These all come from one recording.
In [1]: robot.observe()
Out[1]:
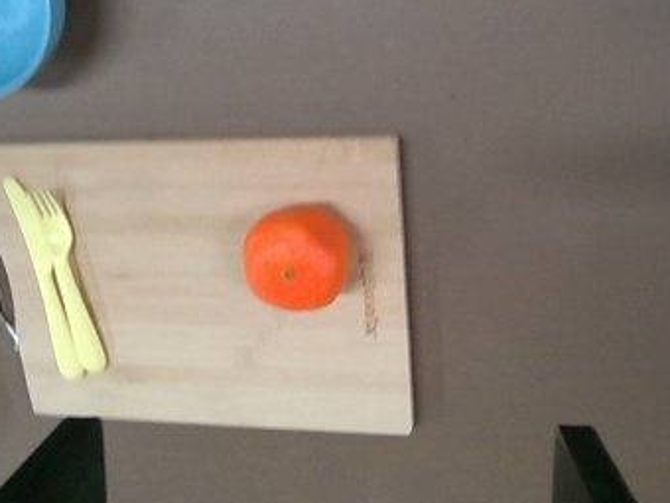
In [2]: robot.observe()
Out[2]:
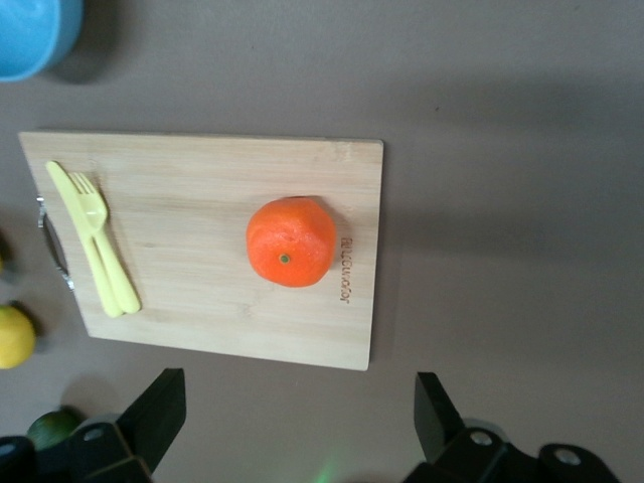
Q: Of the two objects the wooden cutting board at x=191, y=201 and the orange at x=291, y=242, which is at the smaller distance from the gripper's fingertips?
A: the orange
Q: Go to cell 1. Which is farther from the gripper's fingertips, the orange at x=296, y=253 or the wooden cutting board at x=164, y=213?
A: the wooden cutting board
